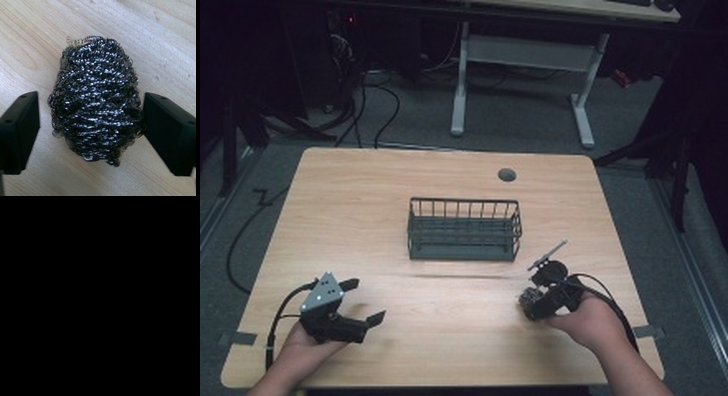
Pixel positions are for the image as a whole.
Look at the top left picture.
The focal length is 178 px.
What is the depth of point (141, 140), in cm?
13.1
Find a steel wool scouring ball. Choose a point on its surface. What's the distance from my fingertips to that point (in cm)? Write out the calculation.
Where the fingertips would meet: pixel (89, 108), depth ≈ 11.2 cm
Steel wool scouring ball: pixel (96, 98), depth ≈ 8.6 cm
Ahead = object depth − fingertip depth = 8.6 − 11.2 = -2.6 cm
Right of the fingertips ≈ 0.1 cm
Down from the fingertips ≈ -0.6 cm
Distance = √(ahead² + right² + down²) = √((-2.6)² + 0.1² + (-0.6)²) = 2.7 cm
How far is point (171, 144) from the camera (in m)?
0.074
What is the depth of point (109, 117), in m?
0.086
